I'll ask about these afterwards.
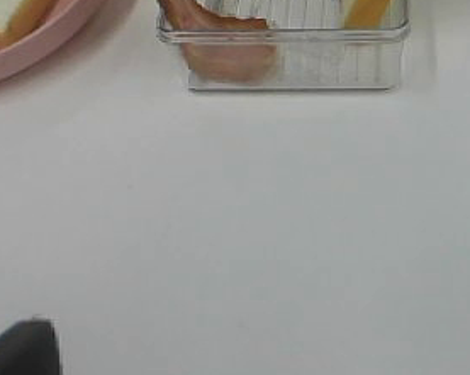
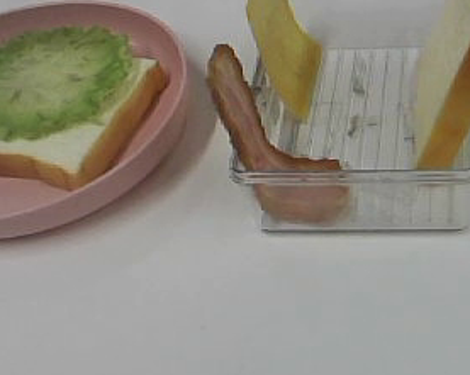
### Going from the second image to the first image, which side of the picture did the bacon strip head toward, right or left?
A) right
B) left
B)

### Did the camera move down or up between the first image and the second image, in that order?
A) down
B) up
B)

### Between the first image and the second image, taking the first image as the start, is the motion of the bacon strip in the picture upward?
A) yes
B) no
B)

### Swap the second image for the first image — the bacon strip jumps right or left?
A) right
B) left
B)

